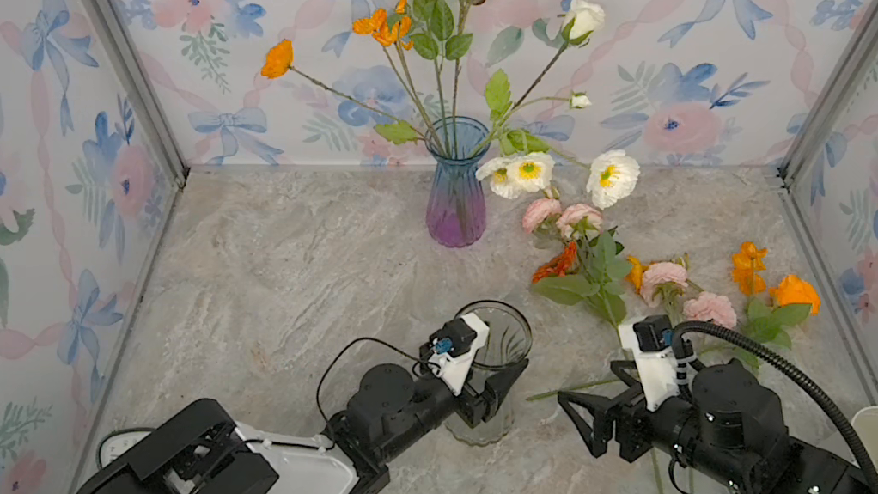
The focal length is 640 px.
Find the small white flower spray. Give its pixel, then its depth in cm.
(527, 161), 68.4 cm
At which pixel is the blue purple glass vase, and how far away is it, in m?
(457, 200), 1.051 m
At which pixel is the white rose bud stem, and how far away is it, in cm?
(582, 18), 83.6 cm
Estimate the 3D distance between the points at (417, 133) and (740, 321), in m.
0.579
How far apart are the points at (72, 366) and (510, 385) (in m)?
0.641
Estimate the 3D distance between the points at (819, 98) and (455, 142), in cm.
66.4
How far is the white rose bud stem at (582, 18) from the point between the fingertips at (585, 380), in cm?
46.0
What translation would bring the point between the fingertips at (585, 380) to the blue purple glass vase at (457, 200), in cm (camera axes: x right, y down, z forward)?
-14.7, -22.8, 29.5
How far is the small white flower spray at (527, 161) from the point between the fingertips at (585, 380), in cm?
27.1
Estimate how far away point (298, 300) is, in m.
1.049
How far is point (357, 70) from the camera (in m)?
1.088
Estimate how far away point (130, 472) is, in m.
0.472
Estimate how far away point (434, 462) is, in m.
0.884
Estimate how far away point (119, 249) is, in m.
1.073
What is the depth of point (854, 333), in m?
1.063
